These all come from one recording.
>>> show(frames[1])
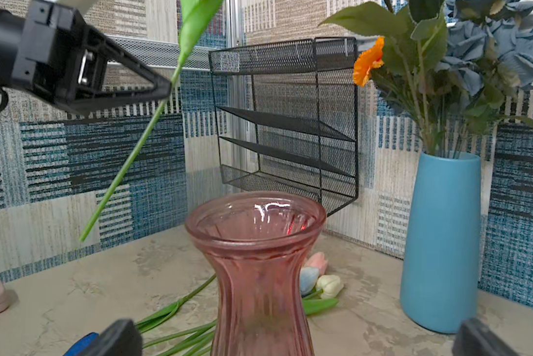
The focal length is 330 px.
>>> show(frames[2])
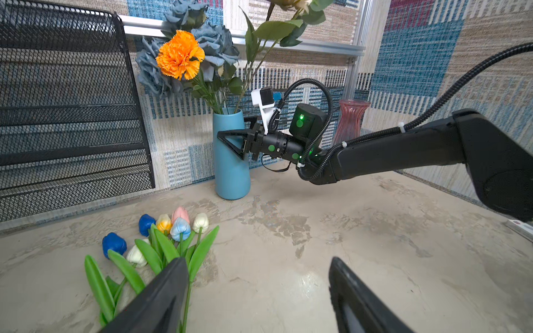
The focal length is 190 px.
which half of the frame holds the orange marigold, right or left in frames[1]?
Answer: right
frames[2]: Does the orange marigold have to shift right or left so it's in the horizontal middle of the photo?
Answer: right
